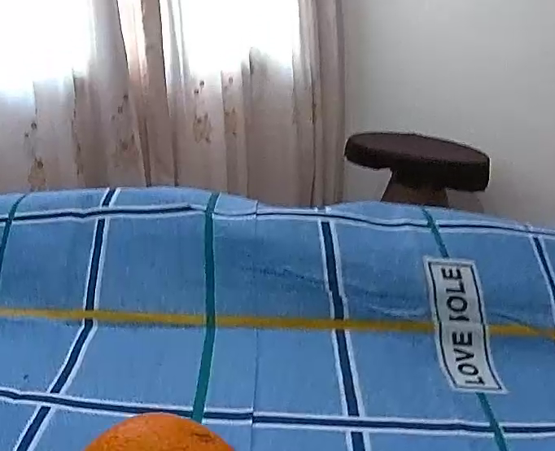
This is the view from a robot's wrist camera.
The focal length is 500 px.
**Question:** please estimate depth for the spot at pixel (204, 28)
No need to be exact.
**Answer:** 164 cm

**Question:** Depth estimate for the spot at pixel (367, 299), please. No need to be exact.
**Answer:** 30 cm

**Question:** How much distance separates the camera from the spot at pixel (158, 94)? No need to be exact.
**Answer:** 146 cm

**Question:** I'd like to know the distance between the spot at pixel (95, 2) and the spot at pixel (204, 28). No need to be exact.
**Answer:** 48 cm

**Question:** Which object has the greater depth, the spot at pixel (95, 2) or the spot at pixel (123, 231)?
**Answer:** the spot at pixel (95, 2)

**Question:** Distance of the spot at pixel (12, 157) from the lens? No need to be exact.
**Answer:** 112 cm

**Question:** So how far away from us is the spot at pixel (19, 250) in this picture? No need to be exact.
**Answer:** 32 cm

